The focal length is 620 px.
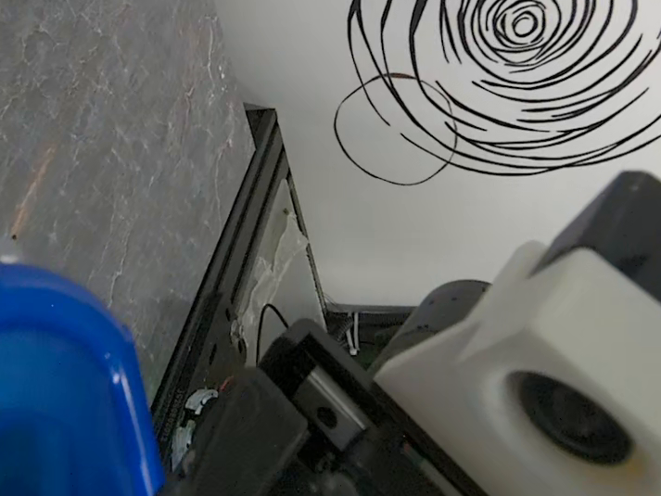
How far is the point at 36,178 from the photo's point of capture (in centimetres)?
27.6

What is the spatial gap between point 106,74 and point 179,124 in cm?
9.1

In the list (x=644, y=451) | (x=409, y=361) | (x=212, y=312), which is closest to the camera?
(x=644, y=451)

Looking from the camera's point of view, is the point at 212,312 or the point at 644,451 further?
the point at 212,312

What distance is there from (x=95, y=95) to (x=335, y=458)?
23.3cm

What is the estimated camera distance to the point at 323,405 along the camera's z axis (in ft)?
0.565

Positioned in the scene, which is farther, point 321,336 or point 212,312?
point 212,312

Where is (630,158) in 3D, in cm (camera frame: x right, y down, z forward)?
(26.3, -7.9, 59.0)

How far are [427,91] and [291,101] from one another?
0.423 ft

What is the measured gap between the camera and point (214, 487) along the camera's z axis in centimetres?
14.0

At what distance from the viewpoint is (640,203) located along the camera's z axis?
116 millimetres

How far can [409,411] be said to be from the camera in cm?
17.1

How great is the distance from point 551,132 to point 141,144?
382 millimetres

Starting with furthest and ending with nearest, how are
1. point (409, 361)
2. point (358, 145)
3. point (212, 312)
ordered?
point (358, 145) → point (212, 312) → point (409, 361)

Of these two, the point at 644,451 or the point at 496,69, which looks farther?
the point at 496,69

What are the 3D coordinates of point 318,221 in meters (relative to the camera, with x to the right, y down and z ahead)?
(-0.018, -0.031, 0.703)

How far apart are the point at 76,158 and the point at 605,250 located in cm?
26.7

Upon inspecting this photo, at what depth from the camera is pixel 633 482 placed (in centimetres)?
10.9

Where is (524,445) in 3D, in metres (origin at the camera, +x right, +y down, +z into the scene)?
(0.033, 0.031, 0.122)

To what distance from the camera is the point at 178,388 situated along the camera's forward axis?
41.0cm

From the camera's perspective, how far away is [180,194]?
0.418m

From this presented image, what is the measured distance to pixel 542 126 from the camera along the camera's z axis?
0.580m

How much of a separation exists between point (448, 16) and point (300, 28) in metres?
0.127
